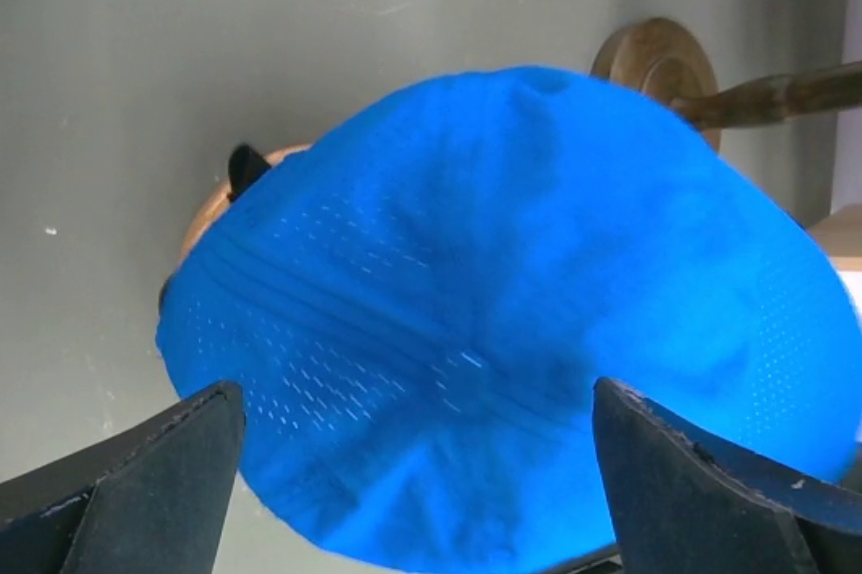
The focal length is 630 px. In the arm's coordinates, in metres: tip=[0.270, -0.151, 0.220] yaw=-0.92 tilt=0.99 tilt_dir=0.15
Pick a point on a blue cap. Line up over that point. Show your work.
Blue cap: at (419, 295)
Where the gripper would land: (383, 386)
Gap right in the picture ~ 0.009 m
Gap up in the picture ~ 0.023 m
Picture right, in the arm's axes = (cos(yaw), sin(yaw)) = (cos(-0.92), sin(-0.92)) = (0.606, -0.796)
Picture up, in the arm's axes = (-sin(yaw), cos(yaw)) = (0.796, 0.606)
Move = gap right * picture right + gap up * picture up = 0.009 * (0.606, -0.796) + 0.023 * (0.796, 0.606) = (0.024, 0.007) m
New position = tip + move = (0.270, -0.151) + (0.024, 0.007) = (0.294, -0.144) m
Distance to move = sqrt(0.024**2 + 0.007**2) = 0.025 m
Already lined up (within 0.02 m)? 0.025 >= 0.02, so no
